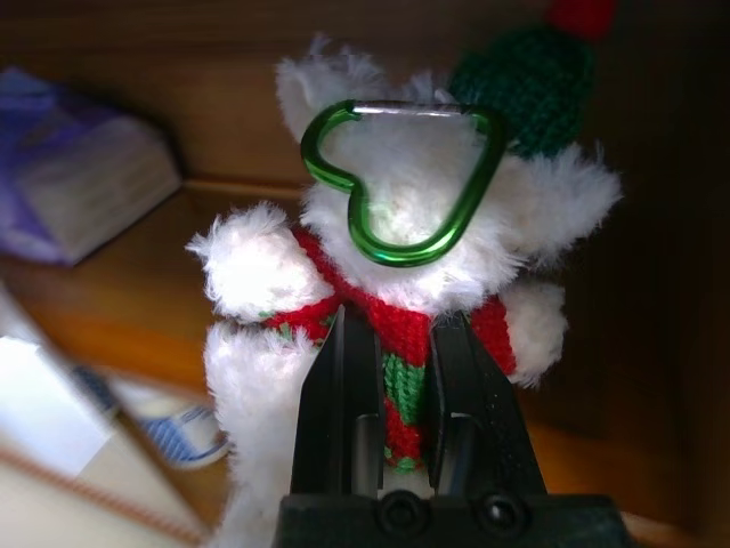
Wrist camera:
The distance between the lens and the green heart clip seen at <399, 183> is 8.3 centimeters.
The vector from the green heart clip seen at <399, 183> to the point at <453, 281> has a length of 2.1 centimeters.
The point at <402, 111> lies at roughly 8.8 centimeters from the camera.
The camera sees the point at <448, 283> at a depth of 8.7 centimeters.
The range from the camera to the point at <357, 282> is 9.2 centimeters.
